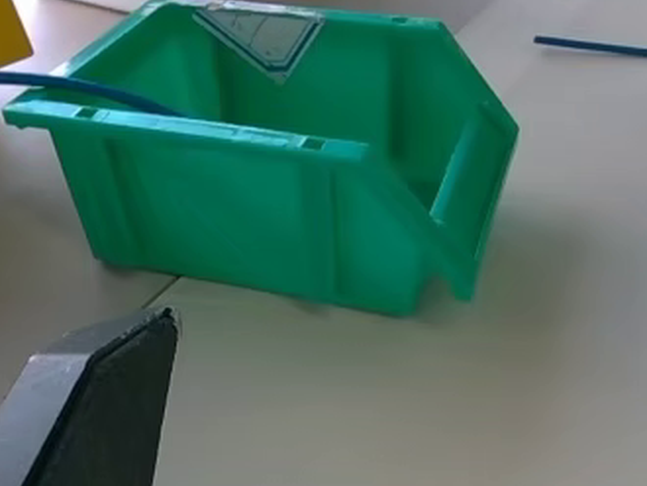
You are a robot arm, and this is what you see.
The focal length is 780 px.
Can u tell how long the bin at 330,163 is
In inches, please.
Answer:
Approximately 7.6 in.
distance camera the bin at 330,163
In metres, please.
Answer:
Approximately 0.253 m.
